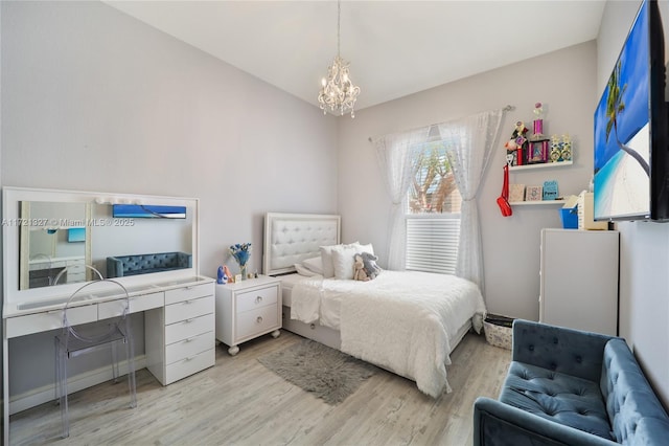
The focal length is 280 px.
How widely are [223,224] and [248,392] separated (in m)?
1.68

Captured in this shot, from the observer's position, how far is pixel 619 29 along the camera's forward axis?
1.83 meters

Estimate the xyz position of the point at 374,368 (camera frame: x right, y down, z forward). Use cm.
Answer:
(35, 127, 245)

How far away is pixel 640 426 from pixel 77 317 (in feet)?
9.02

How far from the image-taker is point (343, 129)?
4.52 meters

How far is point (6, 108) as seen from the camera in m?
1.85

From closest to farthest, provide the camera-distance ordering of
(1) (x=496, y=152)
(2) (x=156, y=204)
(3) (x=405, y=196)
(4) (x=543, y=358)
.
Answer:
(4) (x=543, y=358) < (2) (x=156, y=204) < (1) (x=496, y=152) < (3) (x=405, y=196)

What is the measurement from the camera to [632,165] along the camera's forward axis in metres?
1.16

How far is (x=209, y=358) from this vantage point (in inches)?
96.0

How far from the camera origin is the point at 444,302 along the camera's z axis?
7.65 ft

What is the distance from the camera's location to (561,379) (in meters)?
1.55

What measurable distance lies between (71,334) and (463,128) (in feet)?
13.4

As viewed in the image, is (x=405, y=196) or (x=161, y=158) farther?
(x=405, y=196)

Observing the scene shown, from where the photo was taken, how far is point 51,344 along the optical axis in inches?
80.0

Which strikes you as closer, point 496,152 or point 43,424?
point 43,424

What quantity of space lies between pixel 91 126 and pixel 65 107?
0.59 feet

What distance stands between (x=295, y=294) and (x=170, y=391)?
131cm

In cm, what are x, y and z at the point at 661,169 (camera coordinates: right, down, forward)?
(106, -17, 91)

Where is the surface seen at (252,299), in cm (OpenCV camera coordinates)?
(-83, 77, 281)

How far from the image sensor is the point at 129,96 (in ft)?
7.78

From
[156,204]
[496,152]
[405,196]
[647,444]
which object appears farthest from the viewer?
[405,196]

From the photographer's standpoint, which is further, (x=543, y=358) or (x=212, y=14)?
(x=212, y=14)

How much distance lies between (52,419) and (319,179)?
11.5 feet
